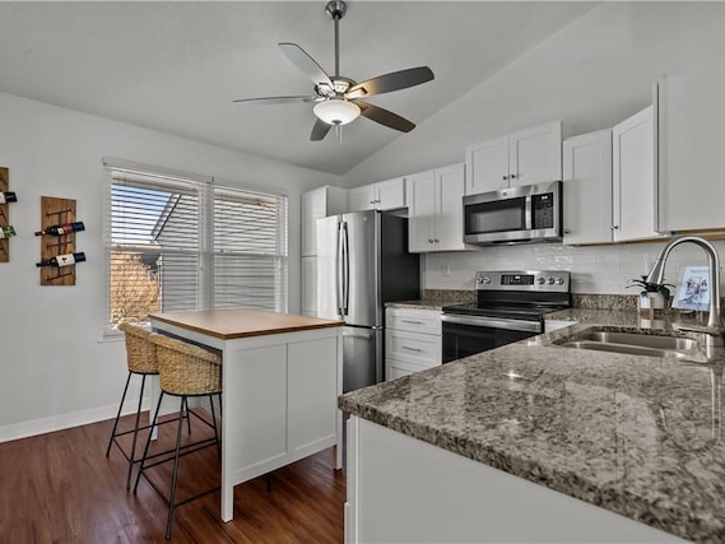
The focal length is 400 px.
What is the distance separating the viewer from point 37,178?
115 inches

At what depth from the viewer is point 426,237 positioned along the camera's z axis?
3.87m

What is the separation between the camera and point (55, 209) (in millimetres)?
2987

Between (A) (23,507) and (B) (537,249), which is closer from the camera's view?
(A) (23,507)

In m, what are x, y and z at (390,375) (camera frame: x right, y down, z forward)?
(0.26, 0.96, 3.71)

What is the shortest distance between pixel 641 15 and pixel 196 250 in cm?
409

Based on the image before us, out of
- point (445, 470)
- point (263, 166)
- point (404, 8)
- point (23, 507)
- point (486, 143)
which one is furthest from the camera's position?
point (263, 166)

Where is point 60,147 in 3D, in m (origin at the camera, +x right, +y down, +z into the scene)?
(-2.36, -0.97, 3.02)

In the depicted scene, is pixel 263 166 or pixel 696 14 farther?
pixel 263 166

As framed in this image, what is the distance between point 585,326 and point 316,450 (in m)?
1.64

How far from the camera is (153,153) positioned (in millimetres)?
3520

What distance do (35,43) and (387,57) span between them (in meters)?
2.39

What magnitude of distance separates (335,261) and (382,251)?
517 millimetres

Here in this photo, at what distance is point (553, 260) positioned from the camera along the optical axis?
11.2 ft

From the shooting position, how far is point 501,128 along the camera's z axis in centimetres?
373

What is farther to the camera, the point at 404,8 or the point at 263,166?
the point at 263,166

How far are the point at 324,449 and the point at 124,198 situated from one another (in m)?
2.68

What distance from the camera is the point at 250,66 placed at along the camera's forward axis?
9.73 feet

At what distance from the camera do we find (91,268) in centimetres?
317

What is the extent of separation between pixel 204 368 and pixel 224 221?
2.32 metres

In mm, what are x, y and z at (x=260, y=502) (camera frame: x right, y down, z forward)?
(-541, 1220, 2083)

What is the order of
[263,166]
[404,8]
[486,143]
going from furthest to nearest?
[263,166] → [486,143] → [404,8]

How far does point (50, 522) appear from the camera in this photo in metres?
1.87
